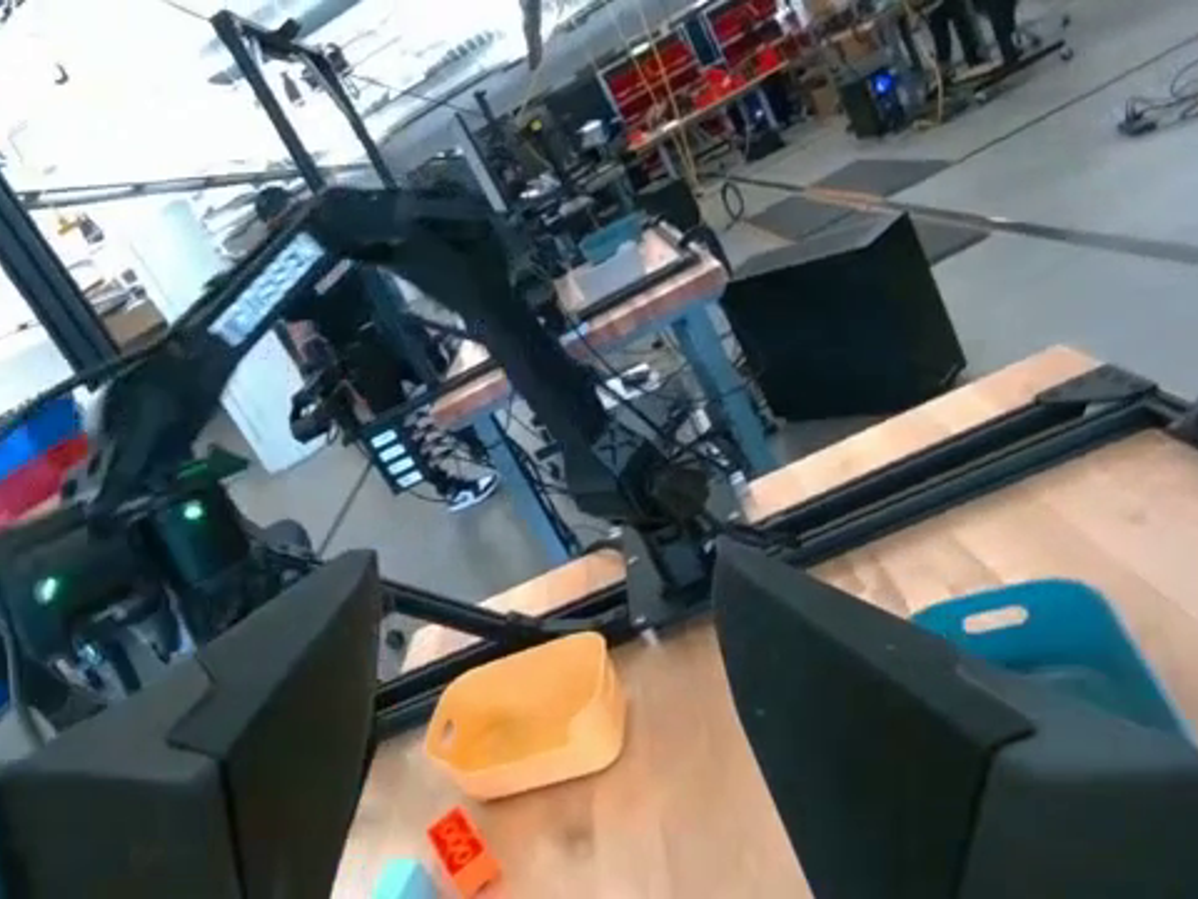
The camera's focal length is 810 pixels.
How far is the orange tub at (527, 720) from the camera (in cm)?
64.0
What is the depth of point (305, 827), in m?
0.07
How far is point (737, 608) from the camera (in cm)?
10.2
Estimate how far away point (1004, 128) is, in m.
4.54
